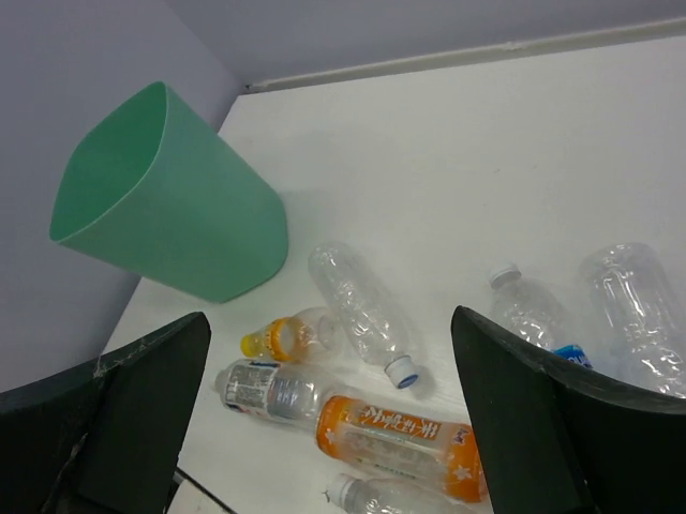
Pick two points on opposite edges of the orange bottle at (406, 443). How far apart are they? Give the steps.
True size ~ 5.5 cm
Opposite edges: (396, 474), (415, 416)
Apparent size = sqrt((415 - 396)**2 + (474 - 416)**2) = 61 px
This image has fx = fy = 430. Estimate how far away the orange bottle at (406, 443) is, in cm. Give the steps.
Distance = focal length * true size / apparent size = 430 * 5.5 / 61 = 38.8 cm
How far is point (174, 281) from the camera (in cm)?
59.3
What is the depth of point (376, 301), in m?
0.533
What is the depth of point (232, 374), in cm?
52.9
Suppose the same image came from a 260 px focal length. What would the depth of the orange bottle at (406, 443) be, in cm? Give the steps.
Distance = focal length * true size / apparent size = 260 * 5.5 / 61 = 23.4 cm
